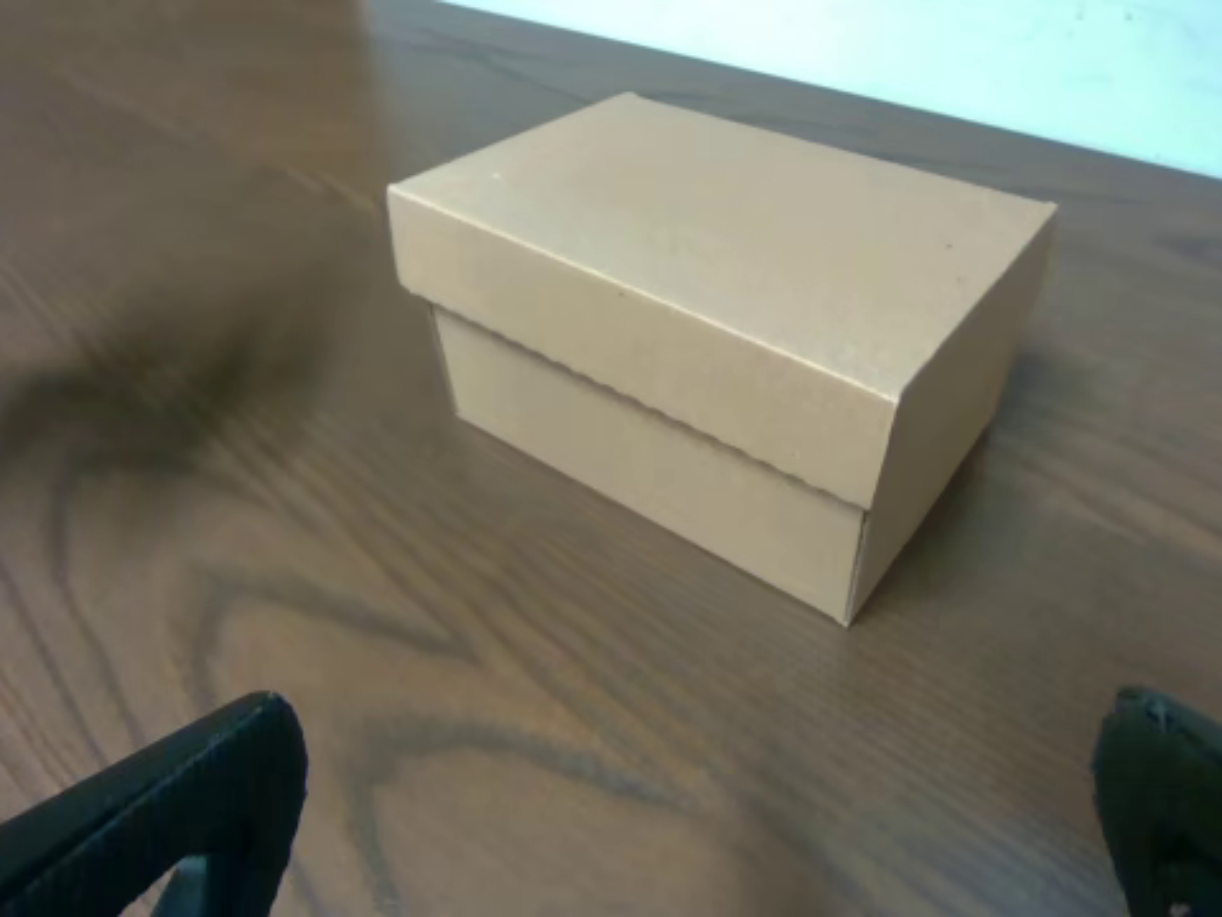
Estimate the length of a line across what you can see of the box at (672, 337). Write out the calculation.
Physical span ~ 15.5 cm
Edge pixels: (594, 484), (780, 136)
Apparent span = sqrt((780 - 594)**2 + (484 - 136)**2) = 395 px
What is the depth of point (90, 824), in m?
0.065
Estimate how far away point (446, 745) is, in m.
0.250
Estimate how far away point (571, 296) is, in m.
0.260
